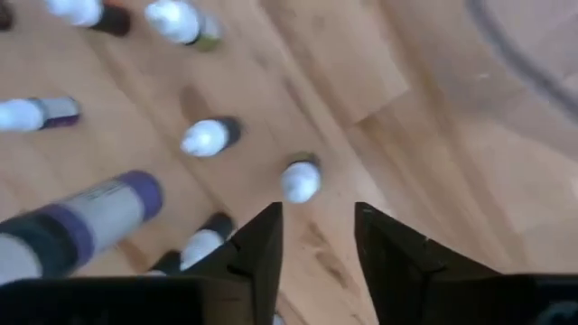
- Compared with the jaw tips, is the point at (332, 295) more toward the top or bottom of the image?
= bottom
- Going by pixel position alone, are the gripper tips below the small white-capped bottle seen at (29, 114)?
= yes
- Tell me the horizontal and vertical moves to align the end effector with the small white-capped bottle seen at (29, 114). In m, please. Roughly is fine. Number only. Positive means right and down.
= -0.15, -0.03
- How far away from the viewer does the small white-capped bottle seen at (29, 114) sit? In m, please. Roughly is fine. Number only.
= 0.15
